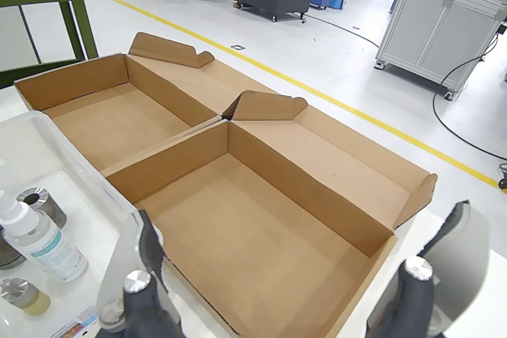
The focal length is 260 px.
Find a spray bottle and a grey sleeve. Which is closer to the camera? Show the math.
Spray bottle: at (42, 242), depth ≈ 23.8 cm
Grey sleeve: at (42, 204), depth ≈ 29.7 cm
Compare the depths: 23.8 < 29.7
Closer: spray bottle
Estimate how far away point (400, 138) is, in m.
1.855
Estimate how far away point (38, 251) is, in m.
0.238
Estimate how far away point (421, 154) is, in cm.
176.1
